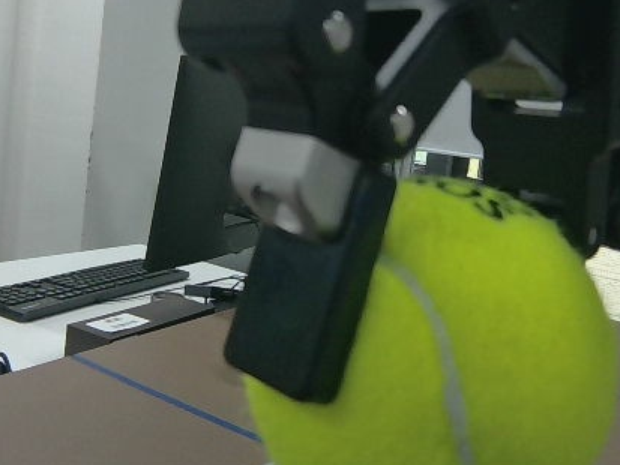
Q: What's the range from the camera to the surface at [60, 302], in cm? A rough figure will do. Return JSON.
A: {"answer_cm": 119}
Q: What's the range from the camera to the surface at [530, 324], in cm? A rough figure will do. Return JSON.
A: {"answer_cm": 11}
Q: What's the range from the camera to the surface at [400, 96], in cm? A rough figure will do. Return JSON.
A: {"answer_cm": 11}
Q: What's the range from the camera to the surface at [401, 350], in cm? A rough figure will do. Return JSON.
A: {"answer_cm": 11}
